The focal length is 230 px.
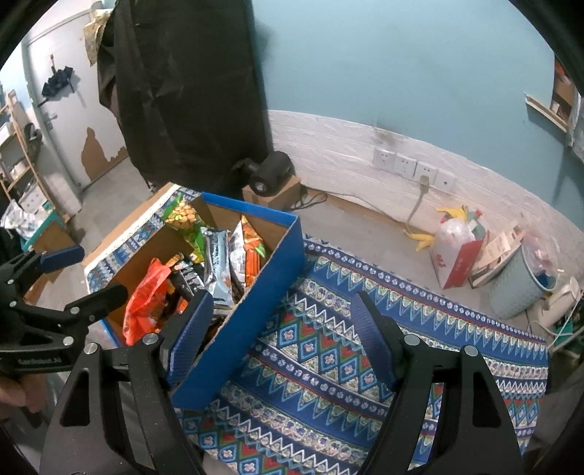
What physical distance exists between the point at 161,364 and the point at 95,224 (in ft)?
5.863

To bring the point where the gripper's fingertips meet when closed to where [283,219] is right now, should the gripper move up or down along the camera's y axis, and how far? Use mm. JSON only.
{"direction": "up", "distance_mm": 62}

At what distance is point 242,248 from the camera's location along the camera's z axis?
1.005ft

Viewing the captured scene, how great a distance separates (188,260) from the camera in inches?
14.86

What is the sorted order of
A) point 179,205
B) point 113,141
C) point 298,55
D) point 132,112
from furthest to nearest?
point 113,141 → point 298,55 → point 132,112 → point 179,205

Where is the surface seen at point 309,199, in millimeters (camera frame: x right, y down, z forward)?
(134, -181, 1091)

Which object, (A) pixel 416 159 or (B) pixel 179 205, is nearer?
(B) pixel 179 205

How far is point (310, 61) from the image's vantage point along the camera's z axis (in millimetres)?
641

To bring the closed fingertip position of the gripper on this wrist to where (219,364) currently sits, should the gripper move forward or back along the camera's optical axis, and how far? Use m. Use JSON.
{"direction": "forward", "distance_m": 0.104}

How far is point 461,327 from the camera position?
0.886ft

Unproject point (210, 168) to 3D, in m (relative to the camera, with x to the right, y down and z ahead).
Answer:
(-0.285, -0.266, 0.830)

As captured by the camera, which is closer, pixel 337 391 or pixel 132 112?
pixel 337 391

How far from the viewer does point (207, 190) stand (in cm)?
87.8

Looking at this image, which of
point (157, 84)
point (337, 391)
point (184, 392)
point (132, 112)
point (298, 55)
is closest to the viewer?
point (184, 392)

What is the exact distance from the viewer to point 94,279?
415 mm

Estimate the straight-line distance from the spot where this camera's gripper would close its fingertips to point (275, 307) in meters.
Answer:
0.221

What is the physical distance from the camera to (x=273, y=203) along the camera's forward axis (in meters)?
0.971

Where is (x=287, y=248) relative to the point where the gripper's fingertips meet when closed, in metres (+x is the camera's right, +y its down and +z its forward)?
(0.006, -0.020, 0.182)

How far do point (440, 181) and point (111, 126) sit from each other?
2.807m

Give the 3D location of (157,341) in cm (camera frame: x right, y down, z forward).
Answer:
(-4.9, 4.1, 7.2)

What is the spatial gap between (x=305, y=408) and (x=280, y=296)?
0.585 ft

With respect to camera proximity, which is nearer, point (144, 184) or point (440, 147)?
point (440, 147)

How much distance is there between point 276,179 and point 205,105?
1.444ft

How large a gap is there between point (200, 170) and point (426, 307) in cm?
82.6

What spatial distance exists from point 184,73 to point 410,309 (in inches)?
33.82

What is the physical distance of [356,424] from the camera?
222 millimetres

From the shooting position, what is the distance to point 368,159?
805mm
